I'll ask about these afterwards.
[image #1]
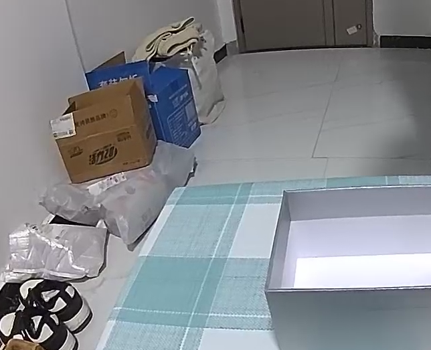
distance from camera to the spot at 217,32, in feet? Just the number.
8.2

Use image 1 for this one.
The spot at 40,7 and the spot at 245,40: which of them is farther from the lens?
spot at 245,40

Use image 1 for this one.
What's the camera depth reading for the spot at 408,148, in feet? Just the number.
4.0

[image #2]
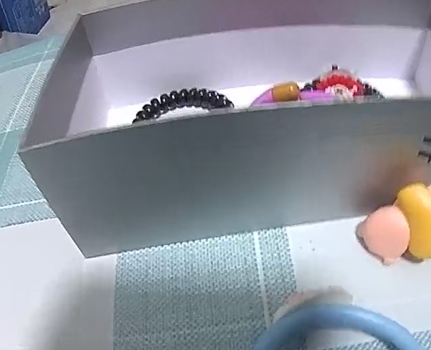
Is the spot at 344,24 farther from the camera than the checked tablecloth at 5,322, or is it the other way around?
spot at 344,24

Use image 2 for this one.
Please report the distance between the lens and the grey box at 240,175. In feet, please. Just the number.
0.5

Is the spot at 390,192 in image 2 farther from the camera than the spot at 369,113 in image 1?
No.

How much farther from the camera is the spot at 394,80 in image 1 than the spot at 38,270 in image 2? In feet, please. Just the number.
5.3

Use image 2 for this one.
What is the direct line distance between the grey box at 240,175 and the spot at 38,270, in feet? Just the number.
0.3

